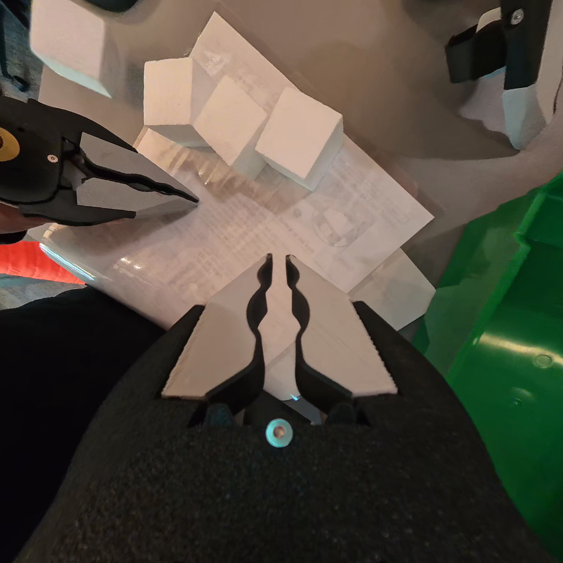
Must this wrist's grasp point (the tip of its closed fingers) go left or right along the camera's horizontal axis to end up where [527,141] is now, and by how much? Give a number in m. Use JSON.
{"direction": "right", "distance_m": 0.176}

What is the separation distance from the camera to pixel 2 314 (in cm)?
21.7

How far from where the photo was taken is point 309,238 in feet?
0.761

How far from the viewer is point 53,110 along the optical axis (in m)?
0.183

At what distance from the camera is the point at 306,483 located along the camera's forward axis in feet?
0.145

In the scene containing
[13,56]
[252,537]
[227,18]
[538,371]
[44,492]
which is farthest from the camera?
[13,56]

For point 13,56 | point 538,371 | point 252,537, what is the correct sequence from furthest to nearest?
point 13,56 → point 538,371 → point 252,537

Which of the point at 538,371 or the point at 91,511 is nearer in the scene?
the point at 91,511

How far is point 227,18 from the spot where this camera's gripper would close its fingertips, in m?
0.251

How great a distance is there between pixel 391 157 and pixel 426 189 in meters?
0.040

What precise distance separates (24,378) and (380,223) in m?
0.304

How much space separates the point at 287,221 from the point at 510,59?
0.568 ft

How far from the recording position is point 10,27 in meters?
1.284

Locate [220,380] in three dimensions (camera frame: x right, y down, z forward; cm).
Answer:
(-1.7, 2.8, 6.6)

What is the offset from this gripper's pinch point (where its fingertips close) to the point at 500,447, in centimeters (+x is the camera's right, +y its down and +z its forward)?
(19.6, 16.2, 5.8)

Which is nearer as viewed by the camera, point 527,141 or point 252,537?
point 252,537

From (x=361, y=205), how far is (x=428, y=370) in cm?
17.7

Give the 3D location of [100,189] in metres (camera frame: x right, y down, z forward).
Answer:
(-0.151, -0.077, 0.198)

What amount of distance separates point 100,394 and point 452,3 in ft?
1.336

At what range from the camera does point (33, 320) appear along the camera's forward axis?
8.65 inches

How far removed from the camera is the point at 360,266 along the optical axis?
223 millimetres

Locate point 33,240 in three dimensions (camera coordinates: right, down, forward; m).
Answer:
(-1.067, -0.177, 1.018)

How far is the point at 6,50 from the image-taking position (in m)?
1.325

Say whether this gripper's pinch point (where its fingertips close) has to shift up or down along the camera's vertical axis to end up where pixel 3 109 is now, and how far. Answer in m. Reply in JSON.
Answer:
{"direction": "up", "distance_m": 0.105}

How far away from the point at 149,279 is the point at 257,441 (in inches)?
10.61

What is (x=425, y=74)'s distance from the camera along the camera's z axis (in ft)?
0.618
